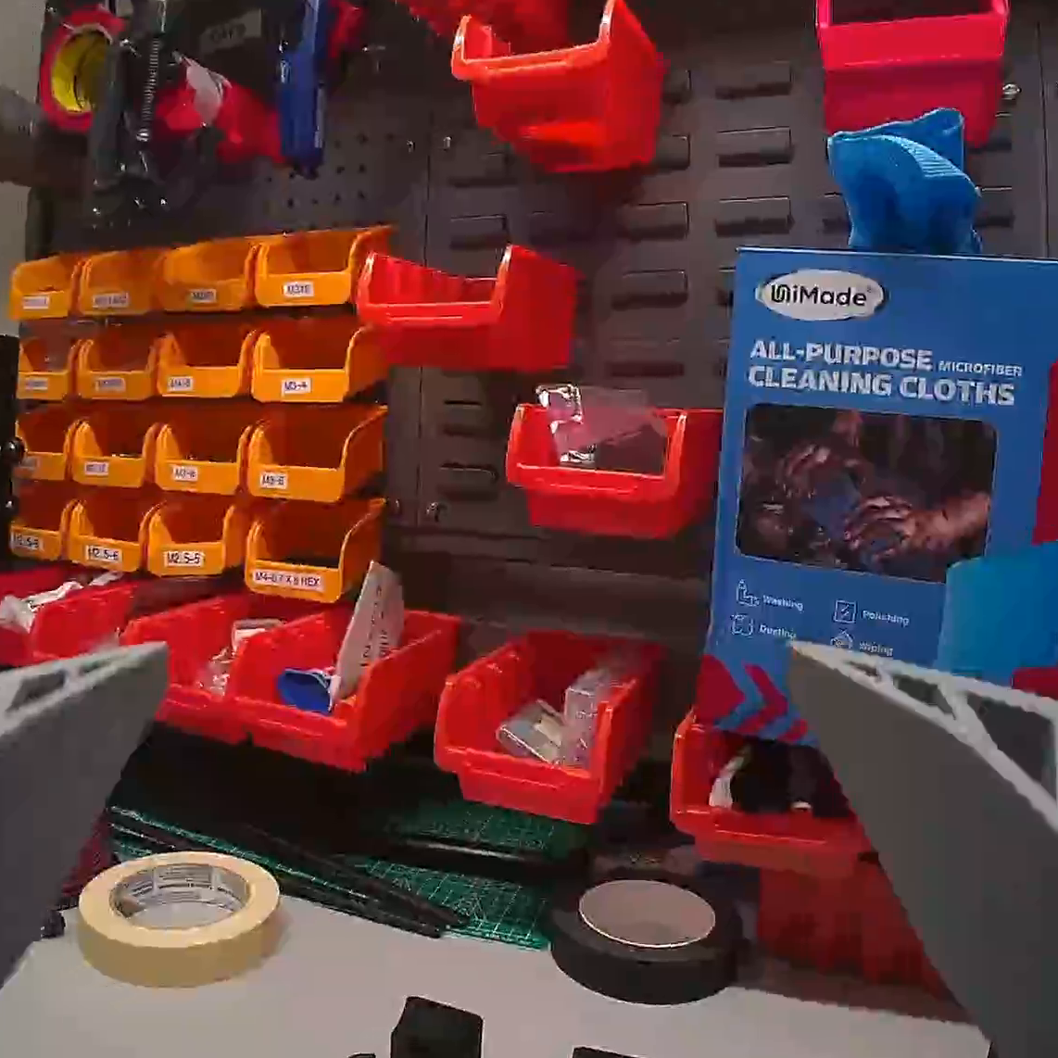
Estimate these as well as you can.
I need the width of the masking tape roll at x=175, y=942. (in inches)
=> 4.5 inches
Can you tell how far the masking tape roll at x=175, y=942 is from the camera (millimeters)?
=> 451 millimeters
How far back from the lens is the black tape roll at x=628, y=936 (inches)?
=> 18.9 inches
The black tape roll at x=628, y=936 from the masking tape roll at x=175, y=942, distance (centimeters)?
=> 24.6 centimeters
